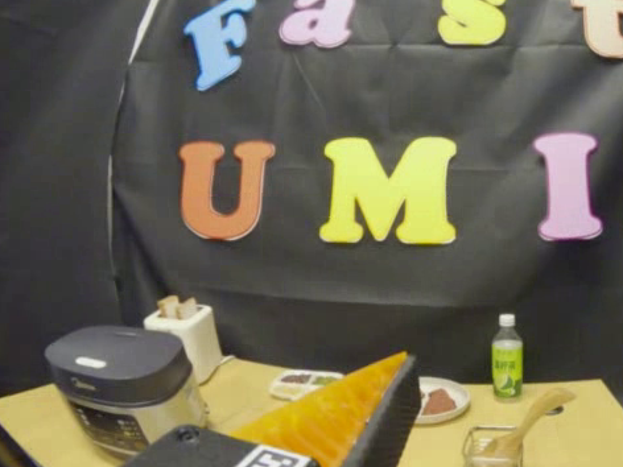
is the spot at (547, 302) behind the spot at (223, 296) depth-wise Nope
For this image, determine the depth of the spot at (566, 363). 894 mm
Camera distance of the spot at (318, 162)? 1143 mm
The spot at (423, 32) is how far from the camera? 1058 mm
